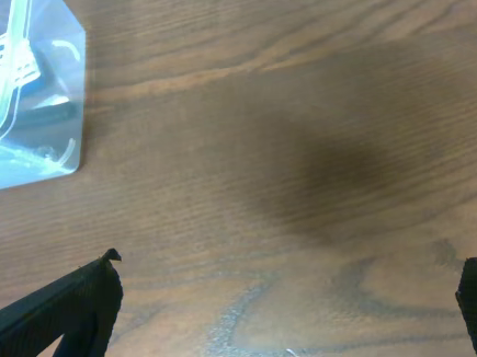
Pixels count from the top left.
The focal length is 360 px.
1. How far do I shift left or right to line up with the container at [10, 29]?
Roughly 19.1 cm left for the container at [10, 29].
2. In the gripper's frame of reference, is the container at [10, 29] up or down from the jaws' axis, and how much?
It's 5.2 cm up in the gripper's frame.
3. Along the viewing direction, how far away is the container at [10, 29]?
It's 24.2 cm away.
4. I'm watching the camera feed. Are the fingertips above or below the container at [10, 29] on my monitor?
The fingertips appear below the container at [10, 29] in the frame.
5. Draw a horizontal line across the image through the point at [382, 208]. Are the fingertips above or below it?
In the image, the fingertips are below the point at [382, 208].
